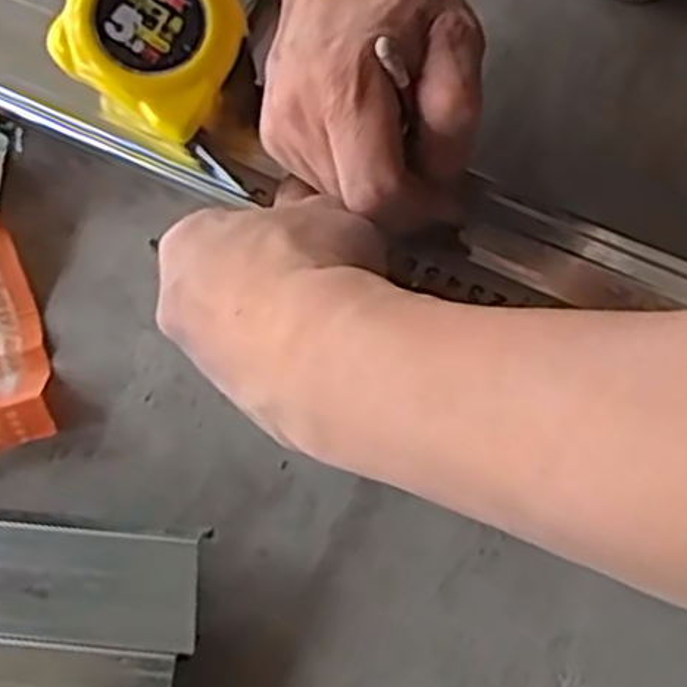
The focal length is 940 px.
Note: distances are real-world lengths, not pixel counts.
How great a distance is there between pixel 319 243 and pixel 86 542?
0.559 feet

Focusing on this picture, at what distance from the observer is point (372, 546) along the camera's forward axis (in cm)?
41.3

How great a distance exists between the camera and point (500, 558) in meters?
0.403

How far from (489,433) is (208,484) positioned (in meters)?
0.240

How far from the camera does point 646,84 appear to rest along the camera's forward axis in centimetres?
43.1

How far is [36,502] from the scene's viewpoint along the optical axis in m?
0.437

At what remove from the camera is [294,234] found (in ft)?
1.019

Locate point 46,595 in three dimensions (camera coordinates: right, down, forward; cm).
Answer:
(-11.8, 10.2, 40.0)

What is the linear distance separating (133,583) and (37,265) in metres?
0.157

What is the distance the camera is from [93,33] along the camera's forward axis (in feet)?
1.245

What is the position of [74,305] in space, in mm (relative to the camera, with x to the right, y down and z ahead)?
(-120, -17, 450)

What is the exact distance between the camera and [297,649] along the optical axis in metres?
0.409

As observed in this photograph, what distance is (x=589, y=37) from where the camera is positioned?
438 millimetres

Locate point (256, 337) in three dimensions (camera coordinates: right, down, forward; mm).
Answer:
(-25, -2, 288)

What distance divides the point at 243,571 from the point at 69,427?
0.334ft

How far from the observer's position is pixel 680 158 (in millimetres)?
424
